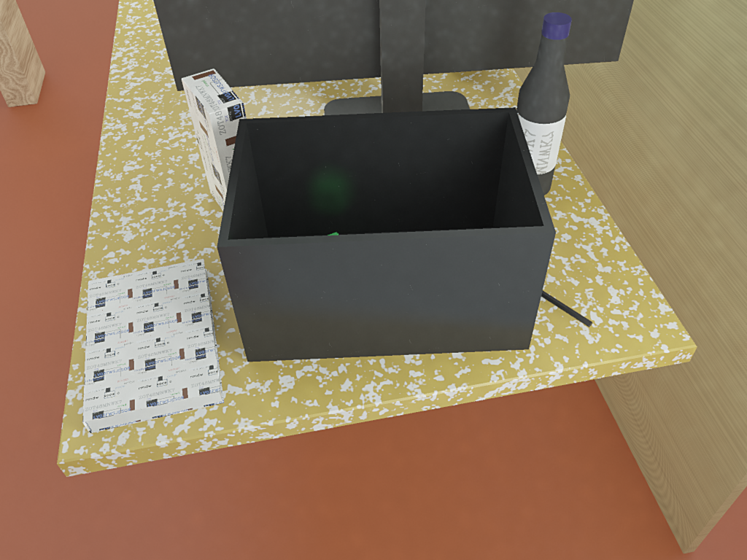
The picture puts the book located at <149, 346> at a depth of 0.71 m.
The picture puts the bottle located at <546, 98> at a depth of 0.79 m.
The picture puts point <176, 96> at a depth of 1.09 m.
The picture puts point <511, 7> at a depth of 0.88 m.
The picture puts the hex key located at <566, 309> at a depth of 0.76 m.
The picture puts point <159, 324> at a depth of 0.74 m.
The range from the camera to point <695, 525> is 1.15 m.
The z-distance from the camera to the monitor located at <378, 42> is 0.90 m.
